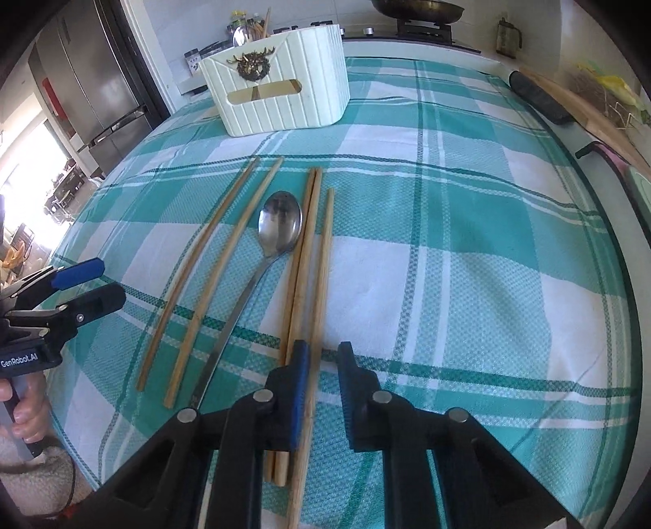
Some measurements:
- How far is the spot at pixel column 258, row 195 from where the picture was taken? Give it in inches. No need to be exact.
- Roughly 8 inches
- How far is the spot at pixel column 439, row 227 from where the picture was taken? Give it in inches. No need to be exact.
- Roughly 6 inches
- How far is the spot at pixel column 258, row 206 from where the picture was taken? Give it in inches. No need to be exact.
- Roughly 8 inches
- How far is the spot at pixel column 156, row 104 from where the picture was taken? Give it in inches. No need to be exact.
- Roughly 24 inches
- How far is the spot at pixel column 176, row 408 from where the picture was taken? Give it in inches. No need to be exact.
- Roughly 5 inches
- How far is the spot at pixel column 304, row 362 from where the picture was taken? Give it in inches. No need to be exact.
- Roughly 4 inches
